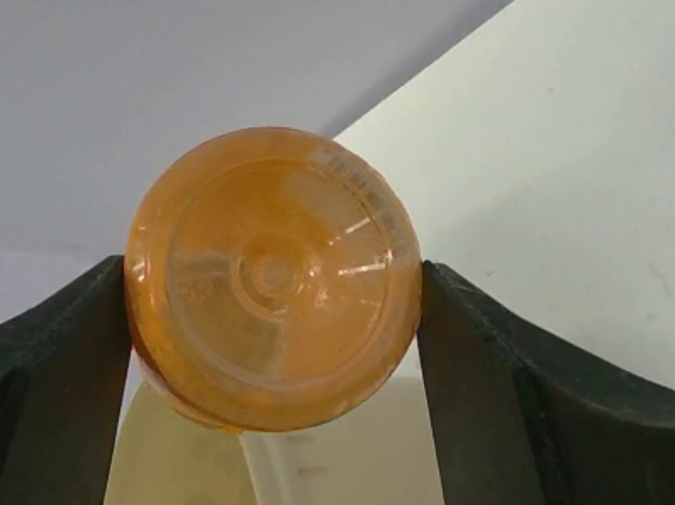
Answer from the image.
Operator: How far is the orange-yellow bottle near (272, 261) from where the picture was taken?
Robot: It's roughly 13.9 centimeters from the lens.
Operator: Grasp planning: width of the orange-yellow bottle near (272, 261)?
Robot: About 5.8 centimeters across.
